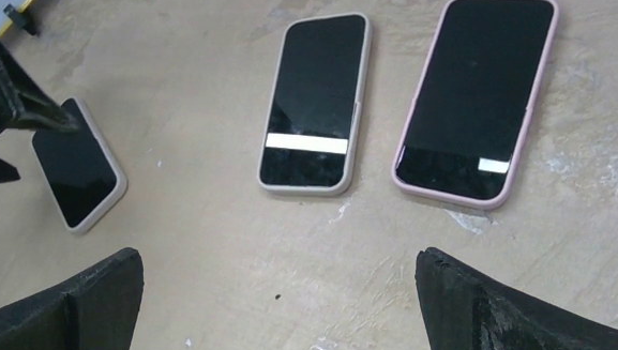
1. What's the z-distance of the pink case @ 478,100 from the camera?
31.5 cm, roughly.
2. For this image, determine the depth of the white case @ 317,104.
Depth: 36.4 cm.
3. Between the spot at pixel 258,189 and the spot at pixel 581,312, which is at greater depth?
Looks like the spot at pixel 258,189.
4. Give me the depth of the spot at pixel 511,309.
Somewhere near 9.3 cm.
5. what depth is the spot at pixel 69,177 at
It's about 45.1 cm away.
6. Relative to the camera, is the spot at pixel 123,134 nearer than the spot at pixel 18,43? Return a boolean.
True
